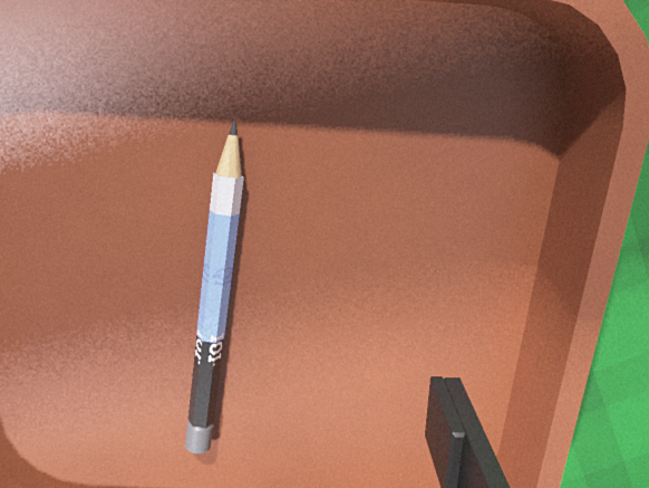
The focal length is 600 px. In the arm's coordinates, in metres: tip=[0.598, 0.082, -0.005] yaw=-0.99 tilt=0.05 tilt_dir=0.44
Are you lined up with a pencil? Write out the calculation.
Pencil: at (214, 295)
Where the gripper would land: (213, 294)
Error right in the picture ≈ 0.000 m
Error up in the picture ≈ 0.000 m
Picture right, in the arm's axes = (cos(yaw), sin(yaw)) = (cos(-0.99), sin(-0.99)) = (0.549, -0.836)
Picture up, in the arm's axes = (-sin(yaw), cos(yaw)) = (0.836, 0.549)
Move = error right * picture right + error up * picture up = 0.000 * (0.549, -0.836) + 0.000 * (0.836, 0.549) = (0.000, 0.000) m
Goal = tip + move = (0.598, 0.082) + (0.000, 0.000) = (0.598, 0.082) m
Distance to move = sqrt(0.000^2 + 0.000^2) = 0.000 m
Lined up (within 0.02 m)? 0.000 < 0.02, so yes
